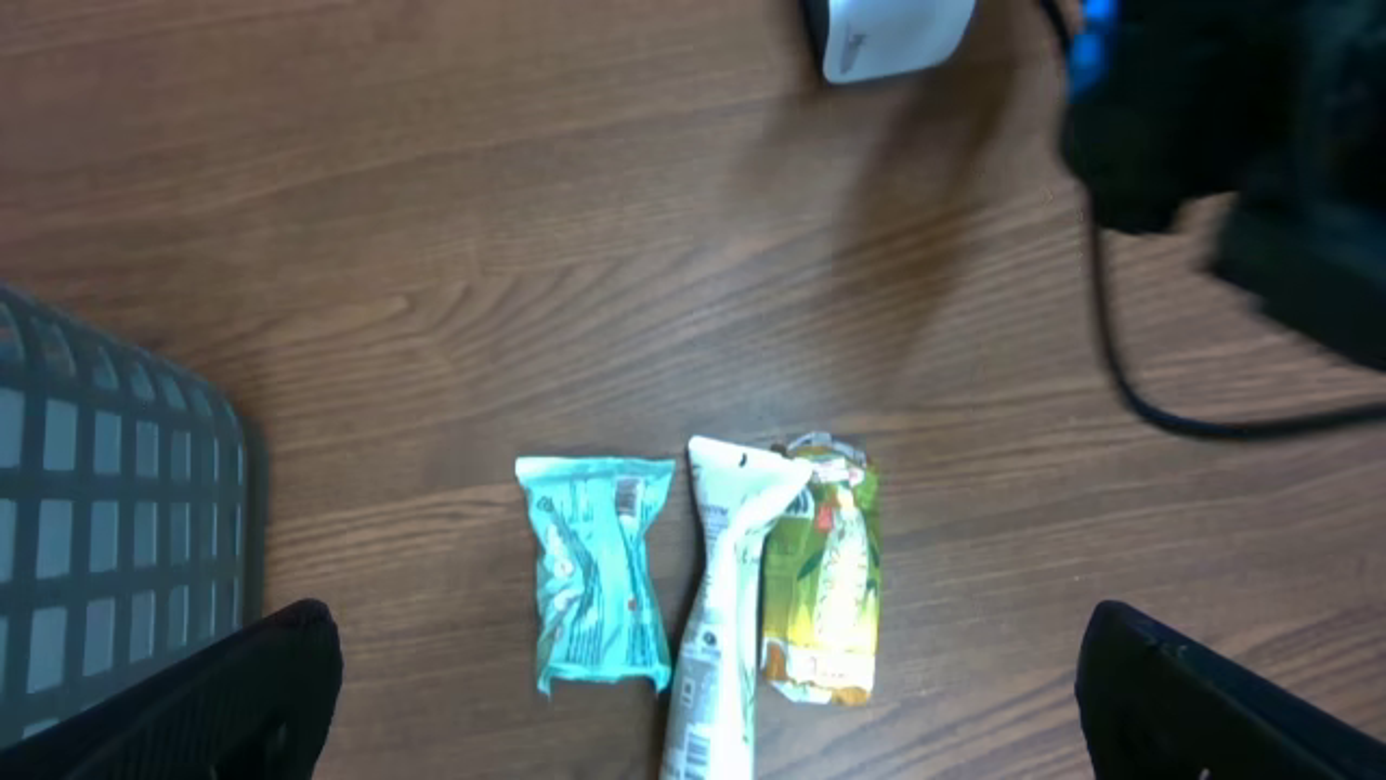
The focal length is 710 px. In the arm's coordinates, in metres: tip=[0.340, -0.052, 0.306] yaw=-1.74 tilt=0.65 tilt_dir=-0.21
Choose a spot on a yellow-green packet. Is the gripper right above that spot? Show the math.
Yellow-green packet: at (819, 627)
Going straight down, the gripper lands at: (676, 555)
Offset right in the picture ≈ 0.073 m
Offset up in the picture ≈ -0.034 m
Picture right, in the arm's axes = (cos(yaw), sin(yaw)) = (cos(-1.74), sin(-1.74)) = (-0.168, -0.986)
Picture up, in the arm's axes = (-sin(yaw), cos(yaw)) = (0.986, -0.168)
Move = offset right × picture right + offset up × picture up = 0.073 × (-0.168, -0.986) + (-0.034) × (0.986, -0.168) = (-0.046, -0.066) m
New position = tip + move = (0.340, -0.052) + (-0.046, -0.066) = (0.294, -0.118) m
Length of the move = √((-0.046)² + (-0.066)²) = 0.080 m
Lined up (within 0.02 m)? 0.080 ≥ 0.02, so no
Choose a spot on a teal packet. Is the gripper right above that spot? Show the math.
Teal packet: at (594, 497)
Going straight down, the gripper lands at: (676, 555)
Offset right in the picture ≈ -0.045 m
Offset up in the picture ≈ 0.032 m
Picture right, in the arm's axes = (cos(yaw), sin(yaw)) = (cos(-1.74), sin(-1.74)) = (-0.168, -0.986)
Picture up, in the arm's axes = (-sin(yaw), cos(yaw)) = (0.986, -0.168)
Move = offset right × picture right + offset up × picture up = -0.045 × (-0.168, -0.986) + 0.032 × (0.986, -0.168) = (0.039, 0.039) m
New position = tip + move = (0.340, -0.052) + (0.039, 0.039) = (0.379, -0.013) m
Length of the move = √(0.039² + 0.039²) = 0.055 m
Lined up (within 0.02 m)? 0.055 ≥ 0.02, so no
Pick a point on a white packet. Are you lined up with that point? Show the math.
White packet: at (748, 479)
Going straight down, the gripper lands at: (676, 555)
Offset right in the picture ≈ 0.036 m
Offset up in the picture ≈ 0.041 m
Picture right, in the arm's axes = (cos(yaw), sin(yaw)) = (cos(-1.74), sin(-1.74)) = (-0.168, -0.986)
Picture up, in the arm's axes = (-sin(yaw), cos(yaw)) = (0.986, -0.168)
Move = offset right × picture right + offset up × picture up = 0.036 × (-0.168, -0.986) + 0.041 × (0.986, -0.168) = (0.034, -0.042) m
New position = tip + move = (0.340, -0.052) + (0.034, -0.042) = (0.374, -0.094) m
Length of the move = √(0.034² + (-0.042)²) = 0.054 m
Lined up (within 0.02 m)? 0.054 ≥ 0.02, so no
